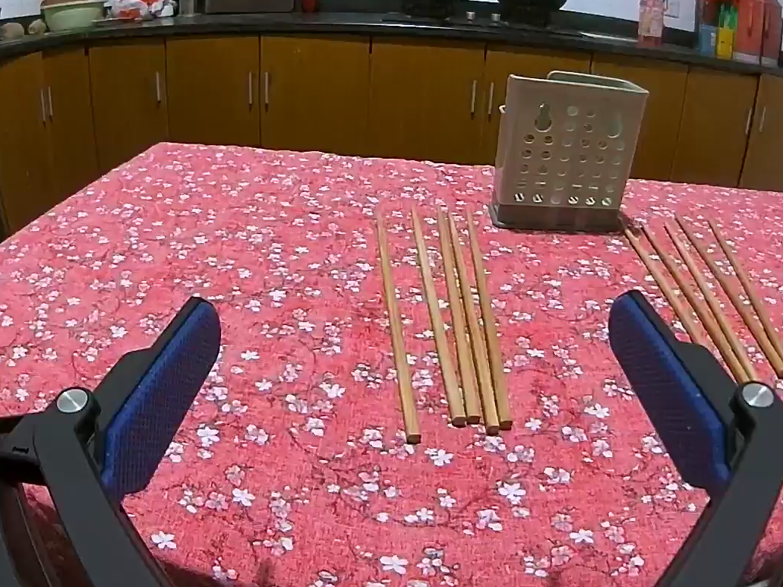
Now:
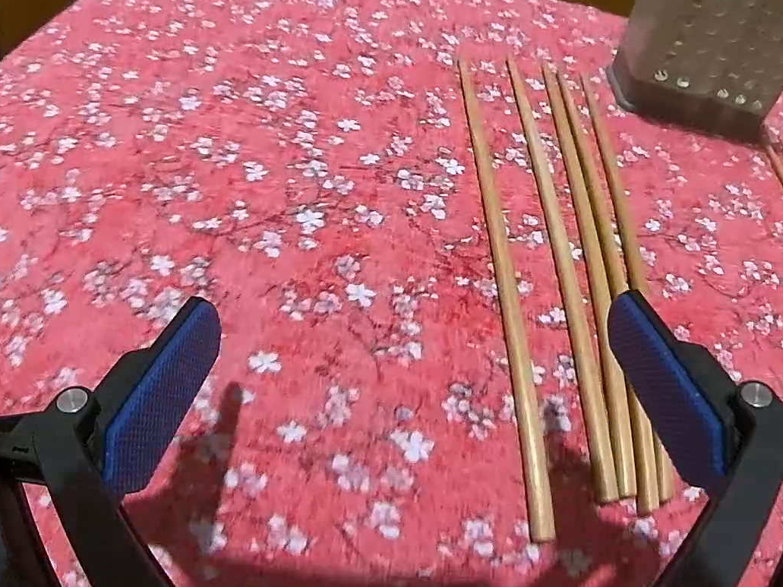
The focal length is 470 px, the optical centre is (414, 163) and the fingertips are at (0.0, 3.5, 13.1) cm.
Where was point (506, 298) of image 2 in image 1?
[393, 326]
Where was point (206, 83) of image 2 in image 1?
[210, 229]
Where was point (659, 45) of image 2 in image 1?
[511, 177]
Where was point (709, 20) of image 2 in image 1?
[543, 150]
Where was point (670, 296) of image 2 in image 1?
[515, 322]
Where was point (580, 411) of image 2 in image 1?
[440, 377]
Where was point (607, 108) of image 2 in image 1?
[483, 228]
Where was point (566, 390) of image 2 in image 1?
[431, 367]
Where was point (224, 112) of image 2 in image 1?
[223, 245]
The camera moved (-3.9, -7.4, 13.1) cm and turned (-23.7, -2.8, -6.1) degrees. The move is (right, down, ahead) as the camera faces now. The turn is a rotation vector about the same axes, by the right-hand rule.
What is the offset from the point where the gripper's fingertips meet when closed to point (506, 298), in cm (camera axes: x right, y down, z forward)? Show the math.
Match in image 1: (393, 326)
Lens distortion: small
Without the rotation = (393, 326) rotated by (23.7, 2.8, 6.1) degrees = (411, 124)
Disparity in y = 124 - 298 = -174 px
Pixels from centre = 124 - 163 = -39 px
Depth = (focal length × move down - pixels from centre × move ahead) / disparity = (470 × (-7.4) - (-39) × 13.1) / (-174) = (-3478 - (-510.9)) / (-174) = -2967.1 / (-174) = 17.1 cm
Right of the camera ≈ 3.5 cm
Down from the camera ≈ 5.1 cm
From the fingertips = (right, down, depth) - fingertips = (3.5, 5.1, 17.1) - (0.0, 3.5, 13.1) = (3.5, 1.6, 4.0) cm
Would the fingertips close on that exact spot? no
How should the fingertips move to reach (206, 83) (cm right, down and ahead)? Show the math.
Match in image 1: (210, 229)
Lens distortion: too large to triangulate
Estimated depth ≈ 25.0 cm
Right of the camera ≈ -12.0 cm
Down from the camera ≈ -4.6 cm
From the fingertips = (right, down, depth) - fingertips = (-12.0, -4.6, 25.0) - (0.0, 3.5, 13.1) = (-12.0, -8.1, 11.9) cm
Would the fingertips close on that exact spot? no
